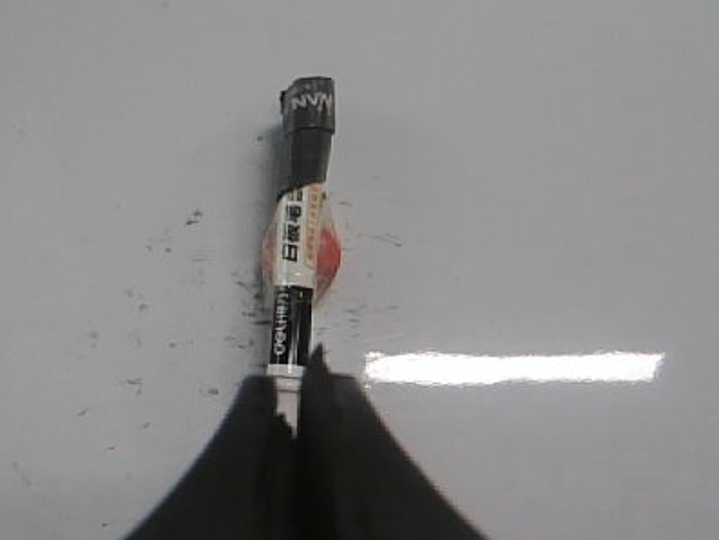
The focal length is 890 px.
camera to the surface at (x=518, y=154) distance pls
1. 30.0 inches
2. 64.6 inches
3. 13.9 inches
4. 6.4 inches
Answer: 3
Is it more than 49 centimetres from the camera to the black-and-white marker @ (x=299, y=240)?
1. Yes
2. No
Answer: 2
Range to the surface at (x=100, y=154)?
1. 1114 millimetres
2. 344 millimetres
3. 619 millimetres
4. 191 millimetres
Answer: 2
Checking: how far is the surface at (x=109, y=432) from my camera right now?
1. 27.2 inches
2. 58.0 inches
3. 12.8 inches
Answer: 3
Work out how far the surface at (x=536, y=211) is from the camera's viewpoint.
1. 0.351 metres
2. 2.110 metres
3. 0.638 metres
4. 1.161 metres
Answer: 1
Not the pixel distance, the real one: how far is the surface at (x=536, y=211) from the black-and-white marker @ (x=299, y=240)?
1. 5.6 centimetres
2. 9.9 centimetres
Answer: 2
